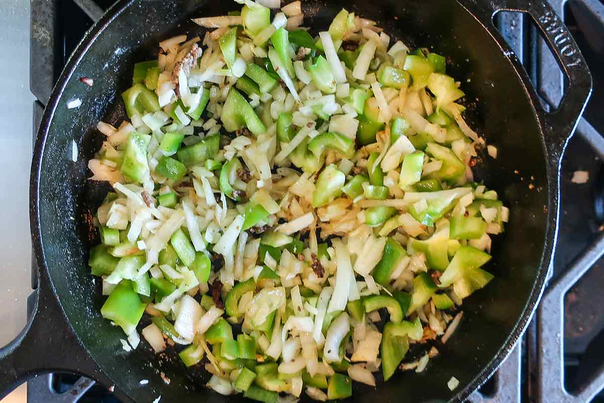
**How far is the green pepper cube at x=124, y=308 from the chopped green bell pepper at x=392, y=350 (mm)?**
156 mm

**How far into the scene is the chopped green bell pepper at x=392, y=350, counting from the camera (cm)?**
45.6 cm

